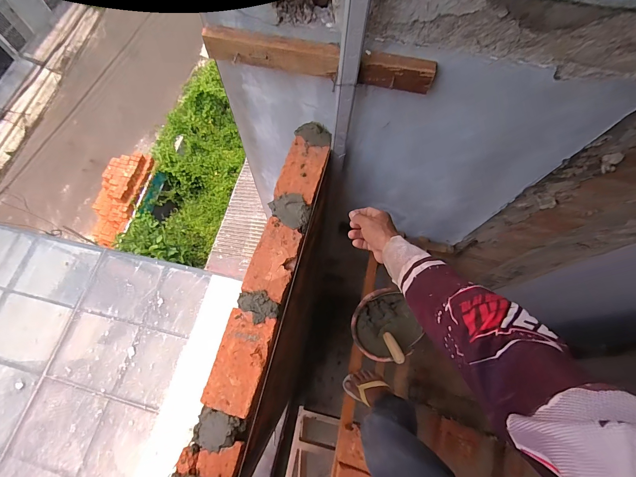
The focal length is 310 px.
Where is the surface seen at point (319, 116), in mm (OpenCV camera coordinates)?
(4, -315, 796)

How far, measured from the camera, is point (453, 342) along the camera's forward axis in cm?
40.6

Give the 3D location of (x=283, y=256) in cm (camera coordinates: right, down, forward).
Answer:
(-7.8, 4.2, 70.4)

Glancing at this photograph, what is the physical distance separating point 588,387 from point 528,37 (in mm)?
529

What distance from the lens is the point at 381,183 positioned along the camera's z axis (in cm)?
102.2

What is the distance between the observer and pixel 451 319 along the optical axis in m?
0.398

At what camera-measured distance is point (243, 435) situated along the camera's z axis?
59.3 cm

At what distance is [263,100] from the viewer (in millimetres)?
778

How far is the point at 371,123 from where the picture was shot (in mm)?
773

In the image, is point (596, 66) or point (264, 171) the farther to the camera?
point (264, 171)

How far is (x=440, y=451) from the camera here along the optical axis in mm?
2123

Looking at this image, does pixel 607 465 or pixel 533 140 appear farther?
pixel 533 140

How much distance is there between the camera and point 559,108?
1.959 ft

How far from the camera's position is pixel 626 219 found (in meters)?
0.903

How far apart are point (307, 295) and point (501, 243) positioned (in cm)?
178.2

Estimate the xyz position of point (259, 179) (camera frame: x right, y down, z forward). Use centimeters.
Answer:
(-21.8, -22.0, 115.0)

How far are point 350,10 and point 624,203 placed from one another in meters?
0.908

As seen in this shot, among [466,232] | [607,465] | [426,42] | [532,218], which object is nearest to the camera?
[607,465]

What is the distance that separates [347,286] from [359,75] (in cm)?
222.6

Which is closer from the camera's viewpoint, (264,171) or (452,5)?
(452,5)

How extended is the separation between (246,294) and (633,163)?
0.939 metres

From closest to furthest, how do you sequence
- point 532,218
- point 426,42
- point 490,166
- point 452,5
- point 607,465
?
point 607,465 < point 452,5 < point 426,42 < point 490,166 < point 532,218

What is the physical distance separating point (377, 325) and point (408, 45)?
2.792 ft
